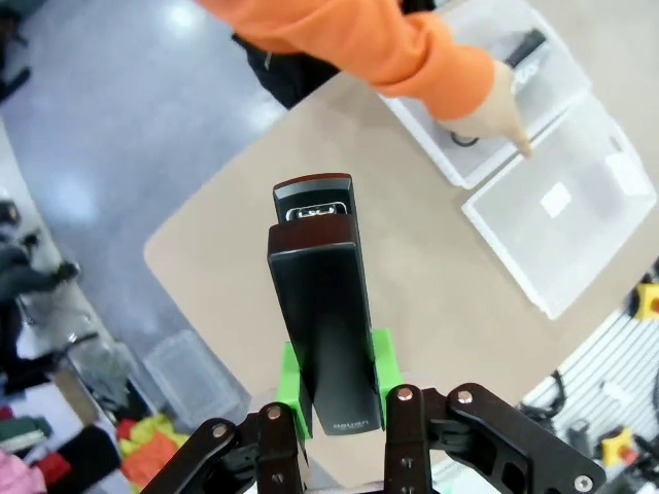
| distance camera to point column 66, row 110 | 143.8 cm. |
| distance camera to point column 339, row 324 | 11.5 cm. |
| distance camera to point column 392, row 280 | 53.7 cm. |
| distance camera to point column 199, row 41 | 138.1 cm. |
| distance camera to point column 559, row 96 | 49.3 cm. |
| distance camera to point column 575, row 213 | 51.0 cm. |
